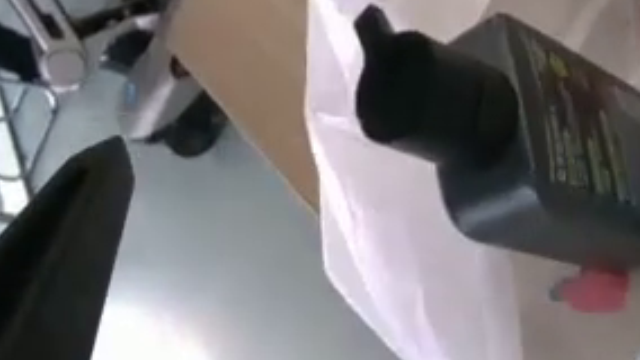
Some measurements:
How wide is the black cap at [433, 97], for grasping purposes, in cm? Roughly 2.7 cm.
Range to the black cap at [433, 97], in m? Roughly 0.179 m.
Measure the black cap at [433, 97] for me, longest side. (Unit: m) Roughly 0.043 m.
